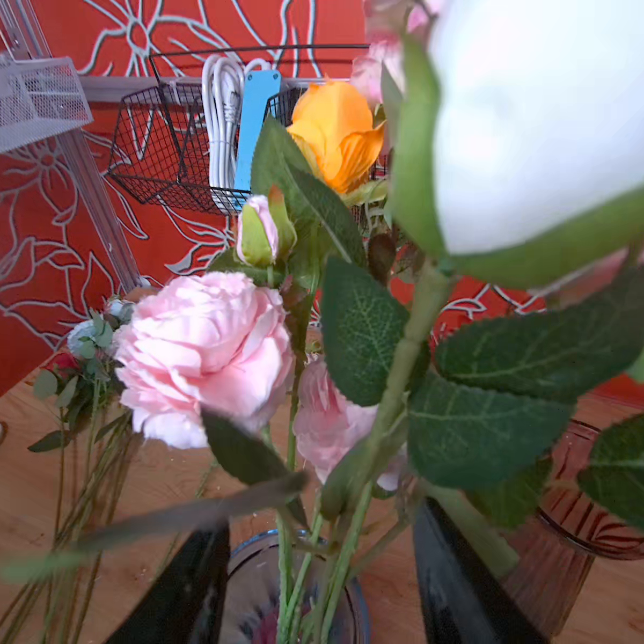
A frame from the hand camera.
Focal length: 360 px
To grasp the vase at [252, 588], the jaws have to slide left.
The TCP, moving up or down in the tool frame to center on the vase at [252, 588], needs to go 6 inches down.
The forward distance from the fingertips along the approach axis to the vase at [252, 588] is 3 inches.
